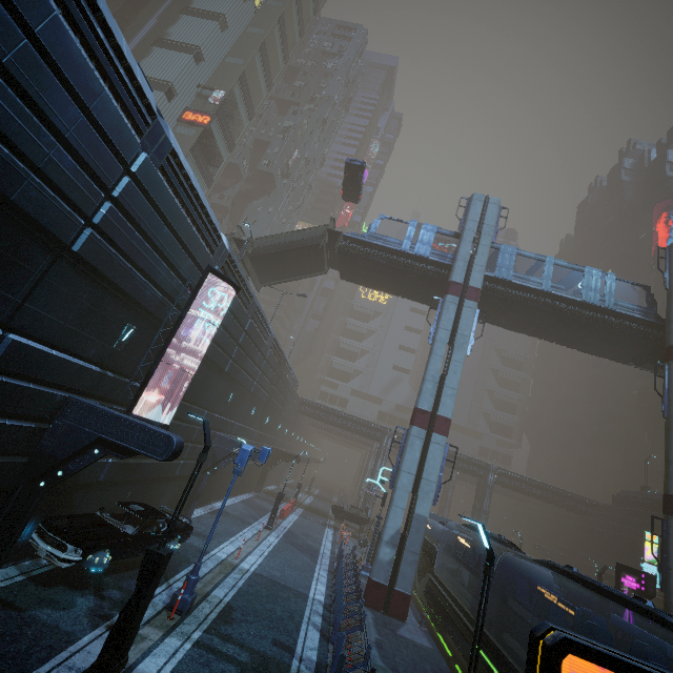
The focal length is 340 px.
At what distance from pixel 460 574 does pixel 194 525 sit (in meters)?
15.3

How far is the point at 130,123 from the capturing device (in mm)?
9547

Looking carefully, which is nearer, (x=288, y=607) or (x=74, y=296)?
(x=74, y=296)

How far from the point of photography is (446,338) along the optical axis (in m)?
21.3

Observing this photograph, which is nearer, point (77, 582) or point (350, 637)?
point (77, 582)

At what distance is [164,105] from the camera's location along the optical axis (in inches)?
1329

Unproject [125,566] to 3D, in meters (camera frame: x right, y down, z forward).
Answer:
(-7.54, 8.22, 12.04)

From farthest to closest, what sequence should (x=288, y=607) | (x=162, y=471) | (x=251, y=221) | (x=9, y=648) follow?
1. (x=251, y=221)
2. (x=162, y=471)
3. (x=288, y=607)
4. (x=9, y=648)

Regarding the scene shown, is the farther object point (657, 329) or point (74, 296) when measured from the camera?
point (657, 329)

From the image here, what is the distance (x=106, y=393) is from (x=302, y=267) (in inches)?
773

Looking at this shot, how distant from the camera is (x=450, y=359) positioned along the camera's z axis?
69.0 ft

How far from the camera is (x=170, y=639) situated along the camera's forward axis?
30.2 feet

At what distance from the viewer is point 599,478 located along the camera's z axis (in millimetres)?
60906

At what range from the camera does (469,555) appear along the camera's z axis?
16656mm

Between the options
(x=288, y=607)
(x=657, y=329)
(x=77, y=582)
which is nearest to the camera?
(x=77, y=582)

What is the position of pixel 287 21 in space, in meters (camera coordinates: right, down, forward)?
(-6.60, -42.53, 45.44)

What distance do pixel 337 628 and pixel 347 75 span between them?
269 ft

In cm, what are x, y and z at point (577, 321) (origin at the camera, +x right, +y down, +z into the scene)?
(1699, -107, 2369)

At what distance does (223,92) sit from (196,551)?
143ft

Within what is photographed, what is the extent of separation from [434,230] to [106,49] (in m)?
21.8

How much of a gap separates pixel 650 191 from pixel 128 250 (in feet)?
310

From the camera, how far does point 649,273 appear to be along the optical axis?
6725cm

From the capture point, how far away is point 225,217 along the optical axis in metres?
55.0
